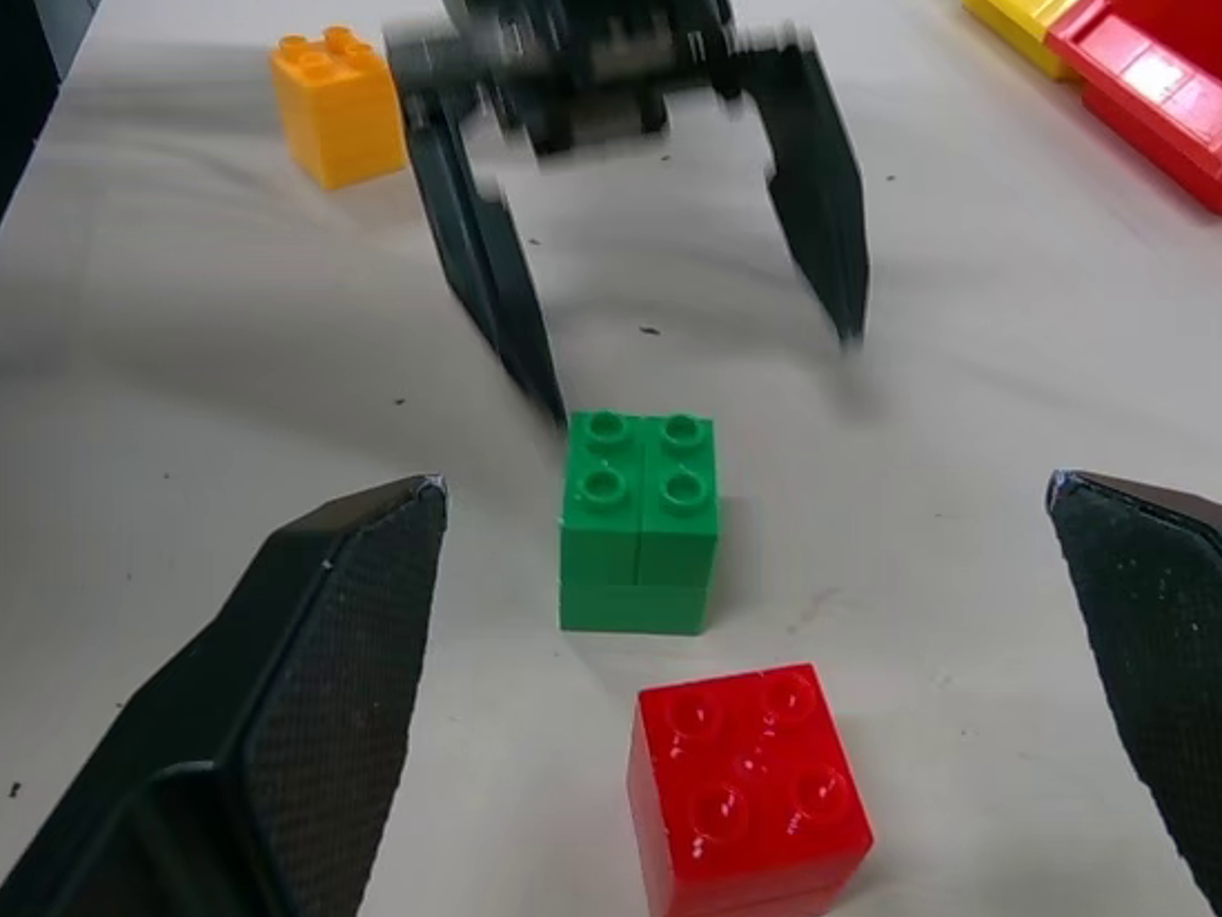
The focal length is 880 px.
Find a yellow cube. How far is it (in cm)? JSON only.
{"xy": [337, 101], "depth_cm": 28.0}
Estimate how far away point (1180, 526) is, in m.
0.079
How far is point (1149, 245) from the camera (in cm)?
32.2
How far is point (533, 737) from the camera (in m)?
0.170
